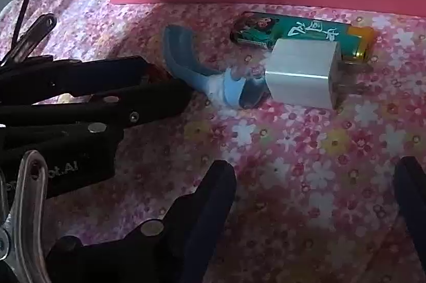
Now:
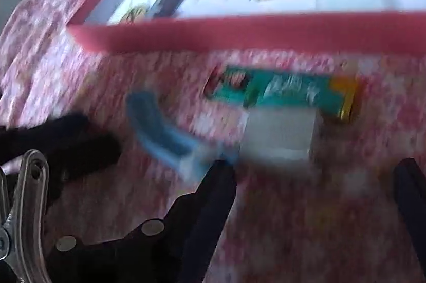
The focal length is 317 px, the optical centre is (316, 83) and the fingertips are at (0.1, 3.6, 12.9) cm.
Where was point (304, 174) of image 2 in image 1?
[319, 104]
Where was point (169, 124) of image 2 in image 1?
[196, 58]
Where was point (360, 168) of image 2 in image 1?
[370, 101]
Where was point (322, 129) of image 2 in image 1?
[339, 64]
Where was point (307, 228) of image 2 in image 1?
[319, 150]
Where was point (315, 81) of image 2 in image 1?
[335, 26]
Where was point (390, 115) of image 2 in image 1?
[399, 61]
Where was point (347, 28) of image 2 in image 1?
out of view
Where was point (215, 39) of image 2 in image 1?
out of view
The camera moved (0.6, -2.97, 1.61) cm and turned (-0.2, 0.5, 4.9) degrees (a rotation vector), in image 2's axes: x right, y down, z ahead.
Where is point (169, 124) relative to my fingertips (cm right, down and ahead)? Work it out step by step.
Same point in image 1: (196, 58)
Lens distortion: too large to triangulate
Estimated depth ≈ 15.1 cm
Right of the camera ≈ -7.6 cm
Down from the camera ≈ 2.2 cm
From the fingertips = (right, down, depth) - fingertips = (-7.6, 2.2, 15.1) - (0.1, 3.6, 12.9) = (-7.7, -1.4, 2.2) cm
If I closed now, would that point be between the fingertips? no
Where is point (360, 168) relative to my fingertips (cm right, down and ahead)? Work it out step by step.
Same point in image 1: (370, 101)
Lens distortion: small
Without the rotation = (370, 101) rotated by (0.2, -0.5, -4.9) degrees = (368, 95)
Parallax in y = 95 - 168 = -73 px
Pixels from centre = 95 - 83 = 12 px
Depth = (focal length · move down - pixels from centre · move ahead) / parallax = (317 · (-2.97) - 12 · 1.61) / (-73) = (-941.49 - 19.32) / (-73) = -960.81 / (-73) = 13.2 cm
Right of the camera ≈ 1.9 cm
Down from the camera ≈ 3.7 cm
From the fingertips = (right, down, depth) - fingertips = (1.9, 3.7, 13.2) - (0.1, 3.6, 12.9) = (1.8, 0.1, 0.3) cm
If I closed now, would that point be between the fingertips? yes
